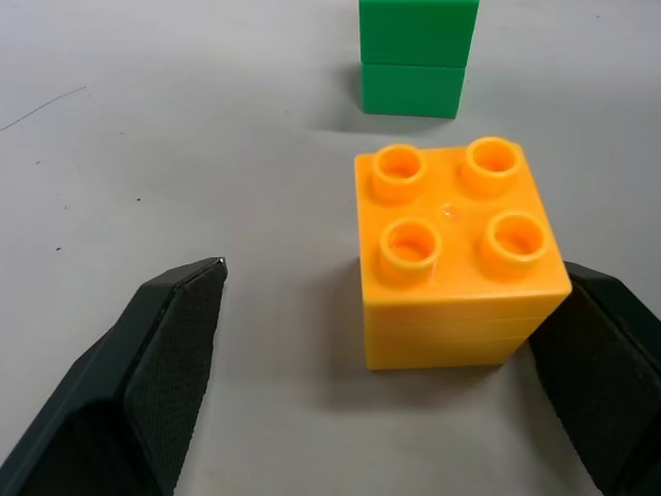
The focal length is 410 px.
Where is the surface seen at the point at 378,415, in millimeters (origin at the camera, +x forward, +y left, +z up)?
(85, -10, -35)

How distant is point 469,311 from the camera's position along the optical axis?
6.8 centimetres

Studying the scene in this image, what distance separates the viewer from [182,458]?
0.074 metres

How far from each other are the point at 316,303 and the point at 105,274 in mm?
57

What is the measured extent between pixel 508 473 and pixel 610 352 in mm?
31

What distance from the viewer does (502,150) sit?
0.078m

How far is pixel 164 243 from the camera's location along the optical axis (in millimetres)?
113

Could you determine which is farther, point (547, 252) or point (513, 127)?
point (513, 127)

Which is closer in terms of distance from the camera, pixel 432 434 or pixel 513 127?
pixel 432 434

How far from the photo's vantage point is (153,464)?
6.1 cm

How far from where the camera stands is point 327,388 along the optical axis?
0.291 feet

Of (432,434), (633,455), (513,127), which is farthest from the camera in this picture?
(513,127)

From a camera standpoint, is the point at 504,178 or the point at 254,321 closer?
the point at 504,178

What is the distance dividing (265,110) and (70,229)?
0.234ft

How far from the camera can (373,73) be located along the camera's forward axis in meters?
0.122

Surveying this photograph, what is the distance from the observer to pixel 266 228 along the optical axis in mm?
113

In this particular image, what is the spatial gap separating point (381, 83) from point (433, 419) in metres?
0.095

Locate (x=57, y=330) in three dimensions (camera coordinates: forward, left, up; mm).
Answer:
(100, 67, -20)

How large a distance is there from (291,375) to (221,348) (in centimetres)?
1.8

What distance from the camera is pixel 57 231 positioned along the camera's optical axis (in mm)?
118

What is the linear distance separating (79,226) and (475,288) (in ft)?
0.363

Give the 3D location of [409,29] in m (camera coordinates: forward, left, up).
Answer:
(0.109, -0.021, 0.058)

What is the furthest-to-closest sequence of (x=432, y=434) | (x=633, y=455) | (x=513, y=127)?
(x=513, y=127), (x=432, y=434), (x=633, y=455)
